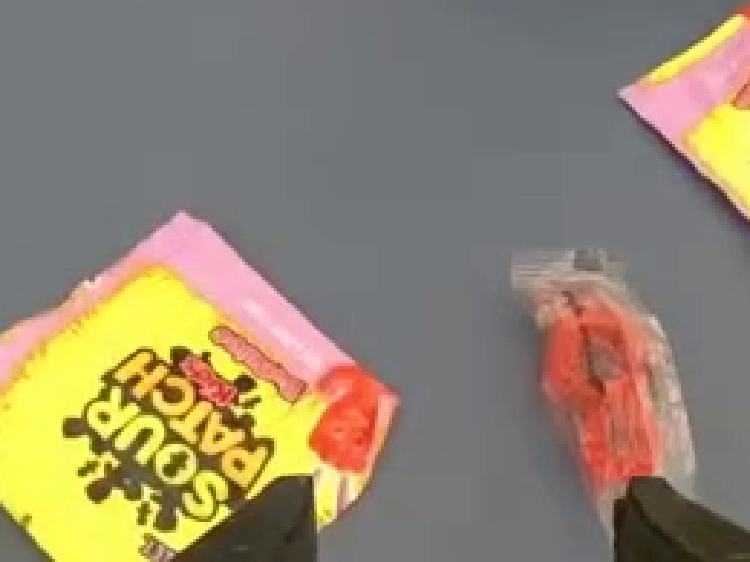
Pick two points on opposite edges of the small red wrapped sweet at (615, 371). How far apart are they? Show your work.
Actual span ≈ 3.1 cm
Endpoints: (550, 399), (672, 347)
Apparent span = sqrt((672 - 550)^2 + (399 - 347)^2) = 133 px
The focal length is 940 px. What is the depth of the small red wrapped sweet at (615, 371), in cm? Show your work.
Depth = focal length * actual span / apparent span = 940 * 3.1 / 133 = 21.9 cm
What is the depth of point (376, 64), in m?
0.262
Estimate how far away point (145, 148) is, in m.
0.234
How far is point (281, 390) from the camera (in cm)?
20.7
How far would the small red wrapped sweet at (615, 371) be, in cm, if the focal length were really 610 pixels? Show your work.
Depth = focal length * actual span / apparent span = 610 * 3.1 / 133 = 14.2 cm
